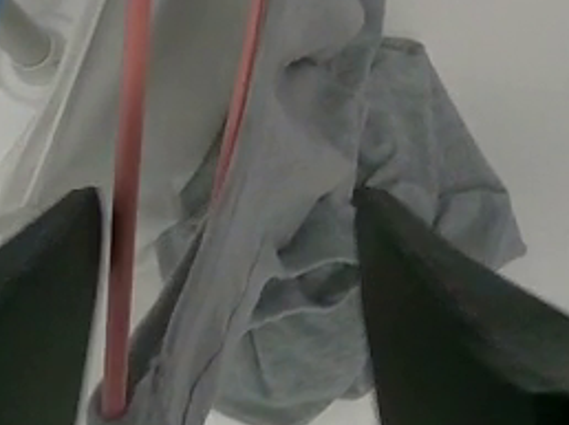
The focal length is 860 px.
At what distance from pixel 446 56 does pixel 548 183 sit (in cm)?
9.6

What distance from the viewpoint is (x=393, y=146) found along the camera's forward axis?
0.50 meters

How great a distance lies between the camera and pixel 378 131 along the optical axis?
49.8 centimetres

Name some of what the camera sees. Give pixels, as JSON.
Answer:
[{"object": "pink hanger", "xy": [131, 14]}]

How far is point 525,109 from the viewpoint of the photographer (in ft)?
1.69

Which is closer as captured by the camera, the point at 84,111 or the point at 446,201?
the point at 84,111

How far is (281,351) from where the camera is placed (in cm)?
46.6

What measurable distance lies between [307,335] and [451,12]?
218 mm

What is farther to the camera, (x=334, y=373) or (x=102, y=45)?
(x=334, y=373)

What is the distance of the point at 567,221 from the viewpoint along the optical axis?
504 millimetres

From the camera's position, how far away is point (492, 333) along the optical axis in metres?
0.09

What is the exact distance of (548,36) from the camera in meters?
0.52

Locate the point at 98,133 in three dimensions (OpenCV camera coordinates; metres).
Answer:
(-0.072, -0.031, 0.328)

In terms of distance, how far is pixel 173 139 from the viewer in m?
0.44

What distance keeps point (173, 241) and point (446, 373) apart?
0.40 meters

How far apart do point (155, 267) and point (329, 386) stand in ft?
0.40

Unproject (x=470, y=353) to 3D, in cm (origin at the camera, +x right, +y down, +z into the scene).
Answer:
(1.8, 1.3, 8.5)

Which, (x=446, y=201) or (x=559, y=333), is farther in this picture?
(x=446, y=201)
